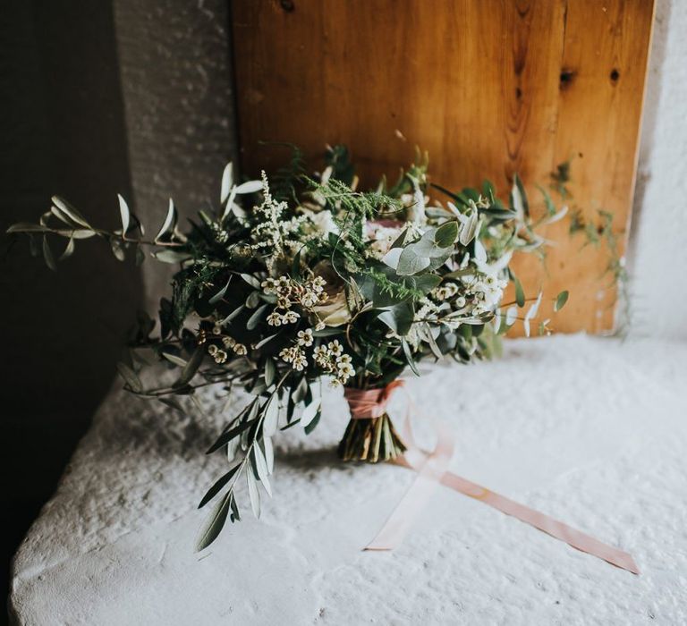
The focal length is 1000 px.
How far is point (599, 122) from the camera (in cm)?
104.2
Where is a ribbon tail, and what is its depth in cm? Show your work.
Position in the image: (543, 522)
Opposite edges: (443, 476), (638, 569)
Size in the image = √((638 − 443)² + (569 − 476)²) = 216 px
True size ≈ 18.3 cm
Depth = focal length × true size ÷ size in the image = 1000 × 18.3 ÷ 216 = 84.7 cm
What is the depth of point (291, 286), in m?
0.801
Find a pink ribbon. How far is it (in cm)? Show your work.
Position in the image: (442, 476)
Opposite edges: (345, 395), (638, 572)
Size in the image = √((638 − 345)² + (572 − 395)²) = 342 px
True size ≈ 30.3 cm
Depth = focal length × true size ÷ size in the image = 1000 × 30.3 ÷ 342 = 88.6 cm
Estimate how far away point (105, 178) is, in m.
1.170
